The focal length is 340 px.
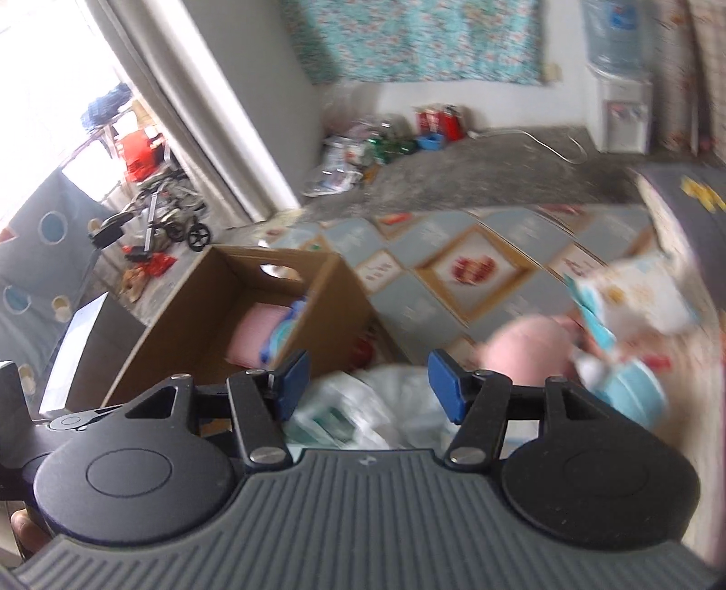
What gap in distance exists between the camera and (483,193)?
136.4cm

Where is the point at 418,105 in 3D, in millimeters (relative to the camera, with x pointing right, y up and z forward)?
(278, 1013, 1708)

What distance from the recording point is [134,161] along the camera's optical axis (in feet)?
6.621

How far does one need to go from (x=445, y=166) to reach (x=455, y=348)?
1377 mm

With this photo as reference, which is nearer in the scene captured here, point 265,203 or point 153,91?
point 153,91

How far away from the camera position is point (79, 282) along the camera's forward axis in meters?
1.901

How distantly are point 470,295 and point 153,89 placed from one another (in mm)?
1827

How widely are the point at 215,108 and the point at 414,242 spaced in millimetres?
1501

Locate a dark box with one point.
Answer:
(689, 208)

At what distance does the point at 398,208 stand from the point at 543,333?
1244 mm

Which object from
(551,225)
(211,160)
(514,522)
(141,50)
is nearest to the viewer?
(514,522)

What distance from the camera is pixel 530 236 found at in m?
0.496

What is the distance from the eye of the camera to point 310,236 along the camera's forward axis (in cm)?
69.4

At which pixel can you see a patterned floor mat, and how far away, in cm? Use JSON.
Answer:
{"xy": [476, 268], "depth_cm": 49.4}

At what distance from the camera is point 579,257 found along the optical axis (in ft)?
1.427

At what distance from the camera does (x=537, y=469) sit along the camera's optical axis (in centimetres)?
4.9

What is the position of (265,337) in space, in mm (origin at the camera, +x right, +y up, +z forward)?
(-160, -82, 503)

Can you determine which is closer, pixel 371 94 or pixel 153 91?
pixel 153 91

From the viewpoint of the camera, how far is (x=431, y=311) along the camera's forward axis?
0.470 meters
